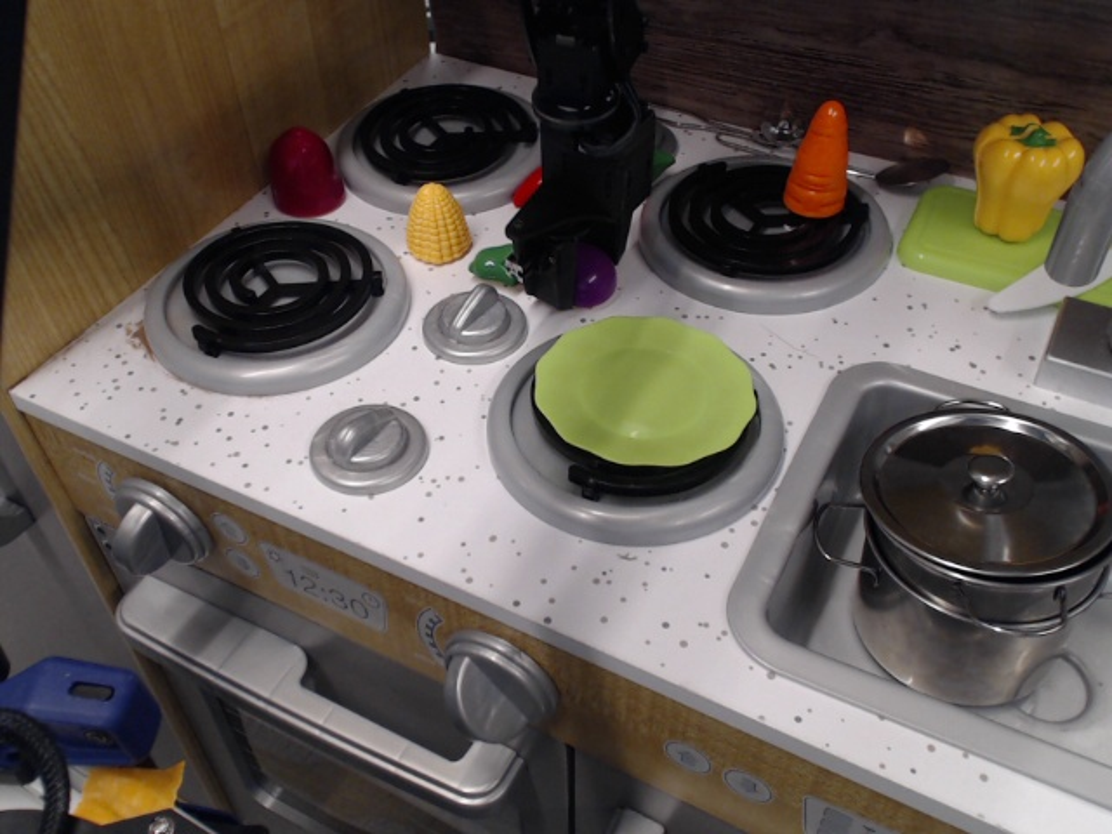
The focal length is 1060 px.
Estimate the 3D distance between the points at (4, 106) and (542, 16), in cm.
32.5
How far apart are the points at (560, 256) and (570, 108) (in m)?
0.07
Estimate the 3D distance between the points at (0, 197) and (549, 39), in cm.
30.8
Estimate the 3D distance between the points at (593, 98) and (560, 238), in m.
0.07
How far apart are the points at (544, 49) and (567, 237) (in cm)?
8.9
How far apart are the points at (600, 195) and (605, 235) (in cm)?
6.9
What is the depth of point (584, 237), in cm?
56.8
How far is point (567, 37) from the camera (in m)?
0.45
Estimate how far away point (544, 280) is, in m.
0.54
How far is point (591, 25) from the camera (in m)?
0.45
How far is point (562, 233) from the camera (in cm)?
51.1
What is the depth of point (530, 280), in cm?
53.9
